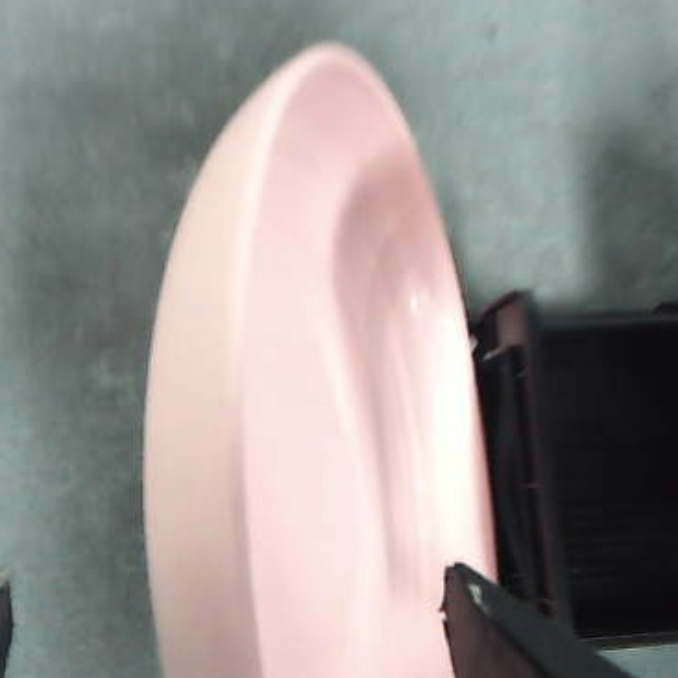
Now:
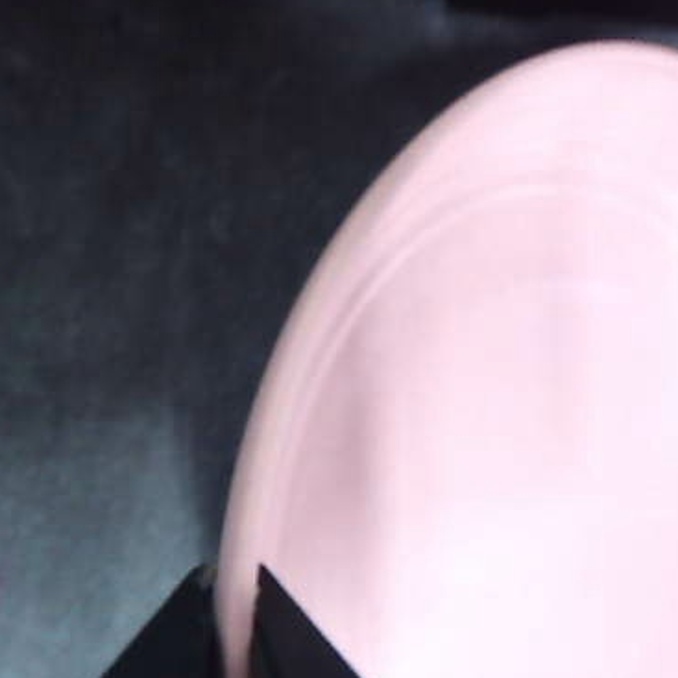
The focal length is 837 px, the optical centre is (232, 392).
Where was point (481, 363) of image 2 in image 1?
out of view
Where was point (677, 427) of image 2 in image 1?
out of view
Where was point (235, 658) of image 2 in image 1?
moved
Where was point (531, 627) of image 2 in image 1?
out of view
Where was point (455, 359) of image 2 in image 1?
out of view
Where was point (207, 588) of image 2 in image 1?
on the gripper
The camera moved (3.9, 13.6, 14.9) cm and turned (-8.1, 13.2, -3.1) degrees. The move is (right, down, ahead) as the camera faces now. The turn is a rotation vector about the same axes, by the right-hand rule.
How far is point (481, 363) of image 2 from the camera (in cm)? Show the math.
Match in image 1: out of view, so can't triangulate
Estimated depth ≈ 18.2 cm
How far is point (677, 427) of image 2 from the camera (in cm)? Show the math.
Match in image 1: out of view, so can't triangulate
Estimated depth ≈ 20.7 cm
